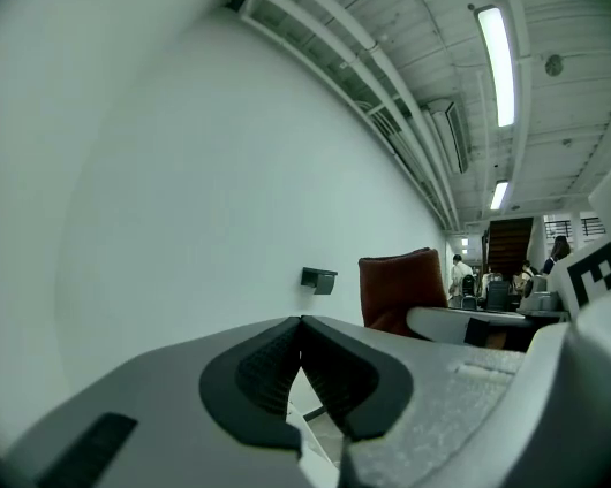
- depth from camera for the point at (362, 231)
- 130.4 cm
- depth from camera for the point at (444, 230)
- 387.9 cm
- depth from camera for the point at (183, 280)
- 57.3 cm
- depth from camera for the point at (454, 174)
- 207.3 cm
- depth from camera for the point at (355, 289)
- 123.7 cm
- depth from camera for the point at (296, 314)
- 90.1 cm
